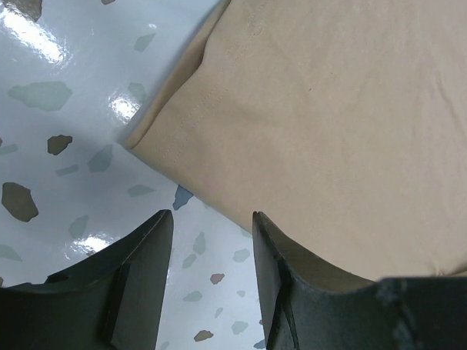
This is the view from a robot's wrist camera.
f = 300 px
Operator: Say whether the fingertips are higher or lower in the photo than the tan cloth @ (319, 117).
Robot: Lower.
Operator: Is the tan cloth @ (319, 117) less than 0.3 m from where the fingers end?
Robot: Yes.
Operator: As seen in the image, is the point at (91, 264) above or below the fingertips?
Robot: Below.
